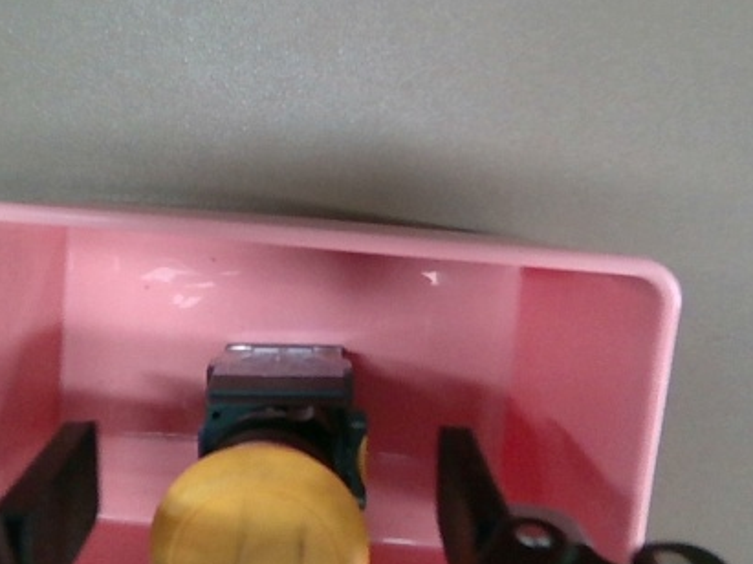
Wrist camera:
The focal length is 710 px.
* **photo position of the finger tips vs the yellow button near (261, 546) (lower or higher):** higher
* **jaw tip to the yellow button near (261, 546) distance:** 43 mm
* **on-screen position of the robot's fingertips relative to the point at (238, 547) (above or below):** above
